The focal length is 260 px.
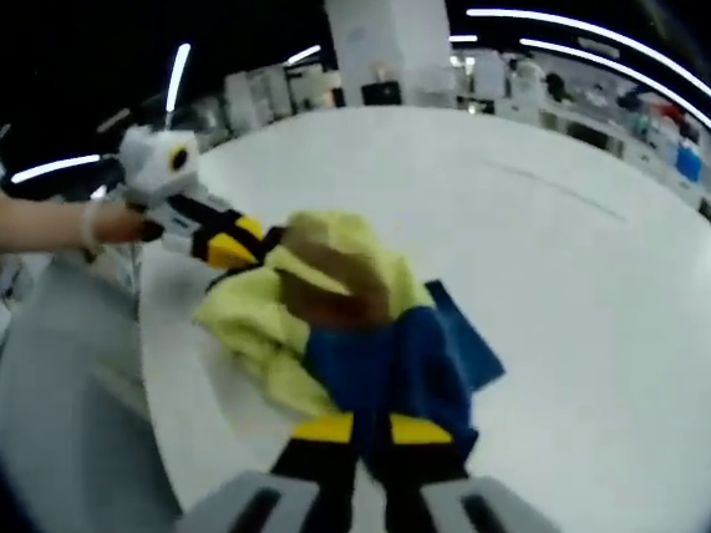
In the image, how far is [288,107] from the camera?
211.70 inches

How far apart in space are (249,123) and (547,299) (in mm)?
6643

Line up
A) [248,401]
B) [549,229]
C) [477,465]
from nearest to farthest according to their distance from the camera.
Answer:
[477,465] < [248,401] < [549,229]

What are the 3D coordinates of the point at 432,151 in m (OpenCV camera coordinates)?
(0.151, -0.234, 0.471)

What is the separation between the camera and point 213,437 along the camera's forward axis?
0.422ft

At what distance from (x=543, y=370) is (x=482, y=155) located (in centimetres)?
44.0

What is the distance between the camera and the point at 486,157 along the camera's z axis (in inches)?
16.59

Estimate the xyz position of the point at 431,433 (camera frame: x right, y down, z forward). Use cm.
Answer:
(2.9, 6.3, 8.1)

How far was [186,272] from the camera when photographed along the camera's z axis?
0.957ft

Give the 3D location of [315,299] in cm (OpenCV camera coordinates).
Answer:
(-2.0, 1.7, 13.2)

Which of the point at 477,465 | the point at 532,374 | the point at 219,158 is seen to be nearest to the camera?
the point at 477,465

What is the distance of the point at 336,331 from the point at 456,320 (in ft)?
0.295

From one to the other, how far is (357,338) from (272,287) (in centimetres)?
5.9

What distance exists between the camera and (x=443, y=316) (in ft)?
0.556

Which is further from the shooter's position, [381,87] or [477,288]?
[381,87]

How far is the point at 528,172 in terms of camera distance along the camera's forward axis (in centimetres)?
35.6

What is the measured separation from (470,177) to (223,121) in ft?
21.282

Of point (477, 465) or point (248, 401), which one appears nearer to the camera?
point (477, 465)

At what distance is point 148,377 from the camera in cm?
17.2

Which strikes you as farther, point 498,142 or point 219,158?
point 219,158

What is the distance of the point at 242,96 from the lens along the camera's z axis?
4705 mm

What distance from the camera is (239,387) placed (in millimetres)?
158

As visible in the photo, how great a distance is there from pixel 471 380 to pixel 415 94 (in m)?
3.003
